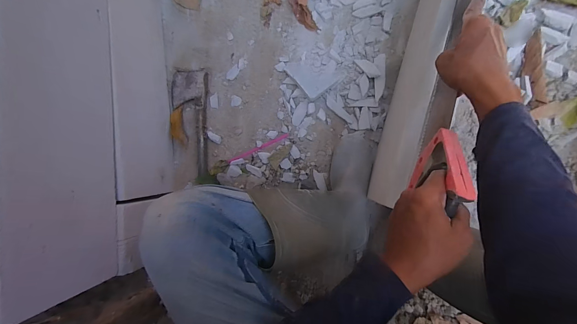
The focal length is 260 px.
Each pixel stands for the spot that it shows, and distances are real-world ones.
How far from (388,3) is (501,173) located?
56.2 cm

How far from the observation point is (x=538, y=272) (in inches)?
9.37

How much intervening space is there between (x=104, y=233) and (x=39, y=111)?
238 millimetres

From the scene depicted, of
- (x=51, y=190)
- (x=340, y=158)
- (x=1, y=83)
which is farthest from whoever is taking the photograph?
(x=340, y=158)

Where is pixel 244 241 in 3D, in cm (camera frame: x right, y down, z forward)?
(-6.3, 11.5, 37.7)

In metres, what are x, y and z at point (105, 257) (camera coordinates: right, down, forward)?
(-0.352, 0.185, 0.504)

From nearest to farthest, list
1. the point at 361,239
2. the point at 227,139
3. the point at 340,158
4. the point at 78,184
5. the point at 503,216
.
the point at 503,216, the point at 78,184, the point at 361,239, the point at 340,158, the point at 227,139

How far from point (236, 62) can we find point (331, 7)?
0.945 ft

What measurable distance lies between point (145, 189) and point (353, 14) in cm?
67.9

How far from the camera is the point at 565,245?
0.24m

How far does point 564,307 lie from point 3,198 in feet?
2.06

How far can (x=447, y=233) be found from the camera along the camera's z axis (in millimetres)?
260

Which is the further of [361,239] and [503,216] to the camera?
[361,239]

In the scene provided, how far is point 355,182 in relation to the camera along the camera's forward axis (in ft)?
1.97

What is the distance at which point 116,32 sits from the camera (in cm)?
59.3

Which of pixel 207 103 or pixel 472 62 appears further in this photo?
pixel 207 103

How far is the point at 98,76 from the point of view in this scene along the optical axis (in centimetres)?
53.5

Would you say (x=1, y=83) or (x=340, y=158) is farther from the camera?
(x=340, y=158)

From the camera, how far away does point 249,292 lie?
1.145ft

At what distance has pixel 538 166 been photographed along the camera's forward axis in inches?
10.52

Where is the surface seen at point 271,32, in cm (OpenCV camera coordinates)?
(-4.4, -34.9, 70.3)

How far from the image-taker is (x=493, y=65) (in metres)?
0.31

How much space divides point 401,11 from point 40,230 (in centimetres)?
86.3
